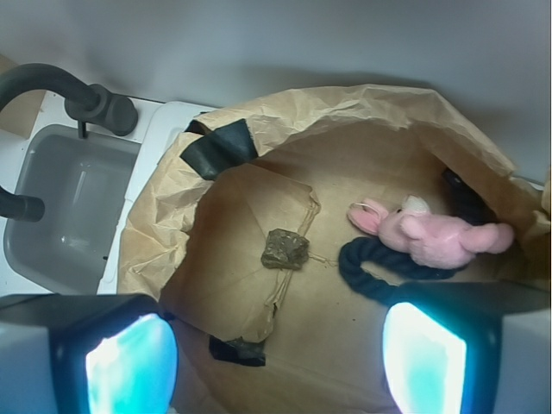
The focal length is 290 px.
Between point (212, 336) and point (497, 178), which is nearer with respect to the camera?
point (497, 178)

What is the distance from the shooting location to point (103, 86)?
26.6 cm

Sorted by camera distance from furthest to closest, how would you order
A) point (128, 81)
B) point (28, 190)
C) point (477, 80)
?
point (28, 190) → point (128, 81) → point (477, 80)

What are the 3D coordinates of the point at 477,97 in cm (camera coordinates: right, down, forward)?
(11.3, -6.0, 14.0)

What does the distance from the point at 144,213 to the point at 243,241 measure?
0.108 meters

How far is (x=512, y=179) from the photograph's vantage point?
13.9cm

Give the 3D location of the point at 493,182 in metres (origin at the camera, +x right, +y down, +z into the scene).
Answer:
(0.132, -0.016, 0.153)

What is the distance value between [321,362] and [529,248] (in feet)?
0.545

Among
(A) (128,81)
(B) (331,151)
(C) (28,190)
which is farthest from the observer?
(C) (28,190)

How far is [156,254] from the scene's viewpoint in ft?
0.505

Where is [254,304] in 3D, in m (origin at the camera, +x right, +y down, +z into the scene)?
(-0.006, 0.078, 0.235)

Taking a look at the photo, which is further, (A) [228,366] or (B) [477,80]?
(A) [228,366]

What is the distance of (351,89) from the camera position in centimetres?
14.8

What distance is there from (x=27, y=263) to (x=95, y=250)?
0.258 ft

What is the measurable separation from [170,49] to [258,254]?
171 millimetres

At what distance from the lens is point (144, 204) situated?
15.4 centimetres

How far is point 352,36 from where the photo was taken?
13.4cm

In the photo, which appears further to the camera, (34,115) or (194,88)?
(34,115)

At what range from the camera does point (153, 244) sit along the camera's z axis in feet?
0.511

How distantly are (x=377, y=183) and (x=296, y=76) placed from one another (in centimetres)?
10.8

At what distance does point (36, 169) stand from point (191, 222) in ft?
1.009

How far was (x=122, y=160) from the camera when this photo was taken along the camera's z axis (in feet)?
1.088

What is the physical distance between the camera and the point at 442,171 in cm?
20.3
